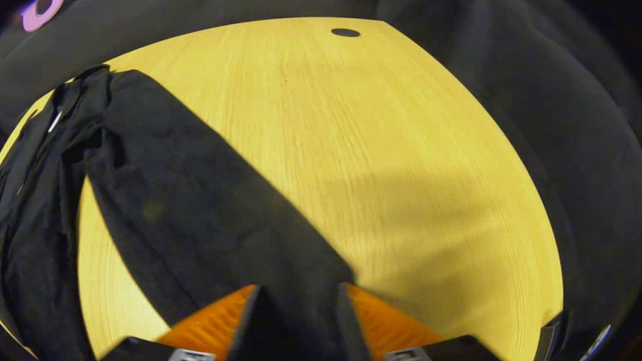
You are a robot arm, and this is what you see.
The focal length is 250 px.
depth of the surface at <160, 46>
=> It's about 0.387 m away.
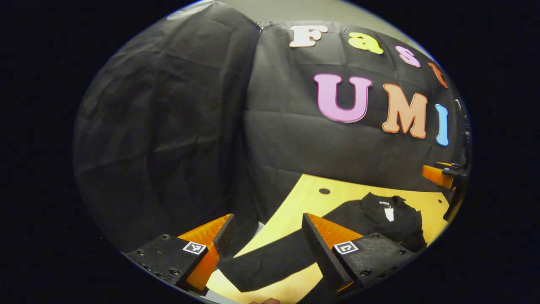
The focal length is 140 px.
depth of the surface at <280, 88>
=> It's about 0.683 m away.
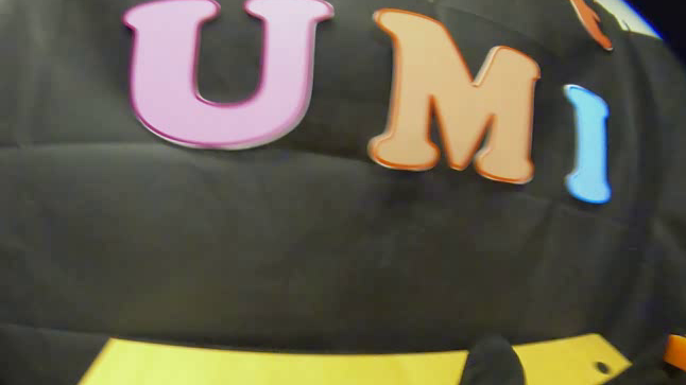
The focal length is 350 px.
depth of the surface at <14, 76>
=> It's about 0.323 m away.
